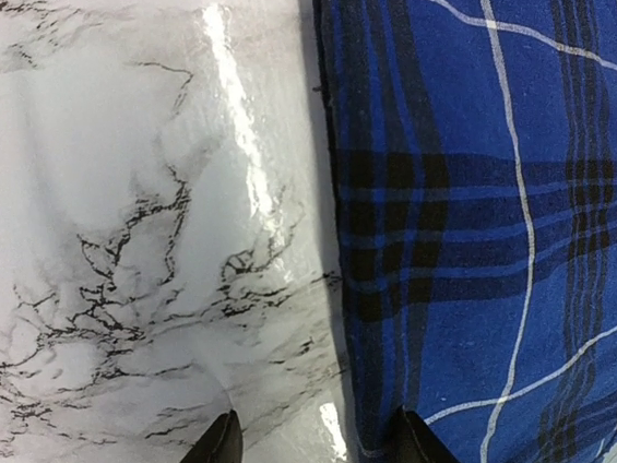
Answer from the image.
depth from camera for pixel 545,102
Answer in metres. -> 0.101
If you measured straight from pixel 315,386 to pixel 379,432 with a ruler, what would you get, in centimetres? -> 2.6
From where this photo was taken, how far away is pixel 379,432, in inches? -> 3.9
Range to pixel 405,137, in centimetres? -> 8.5
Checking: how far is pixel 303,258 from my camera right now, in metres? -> 0.092
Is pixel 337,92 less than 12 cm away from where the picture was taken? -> yes
